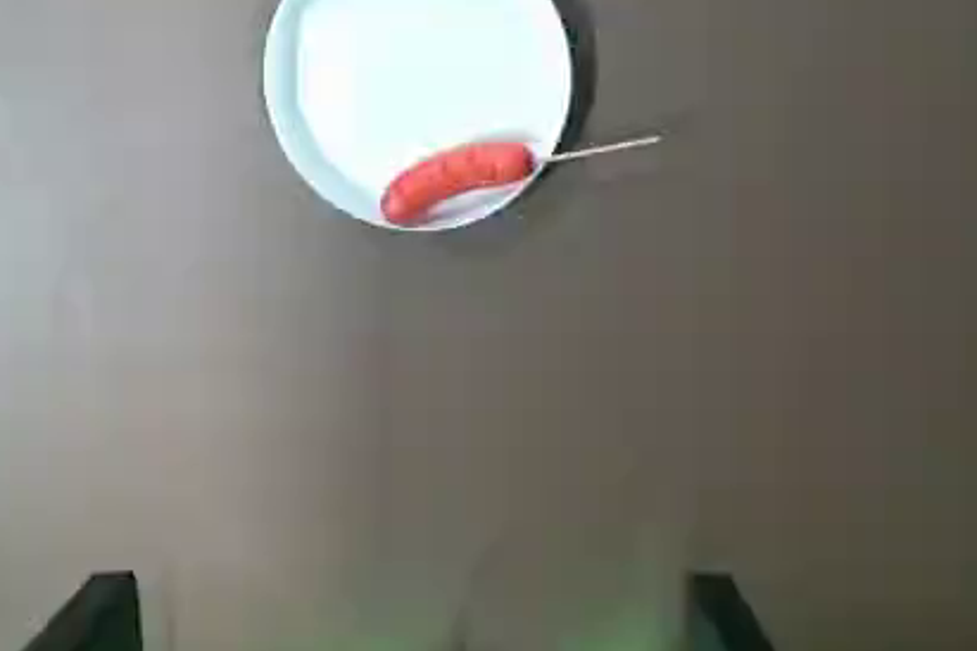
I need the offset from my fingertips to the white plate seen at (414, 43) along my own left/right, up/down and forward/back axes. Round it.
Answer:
Left 3 centimetres, up 14 centimetres and forward 42 centimetres.
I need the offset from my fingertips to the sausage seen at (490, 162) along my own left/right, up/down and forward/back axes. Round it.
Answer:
Right 2 centimetres, up 7 centimetres and forward 41 centimetres.
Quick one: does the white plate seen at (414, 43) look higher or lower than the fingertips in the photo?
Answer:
Higher.
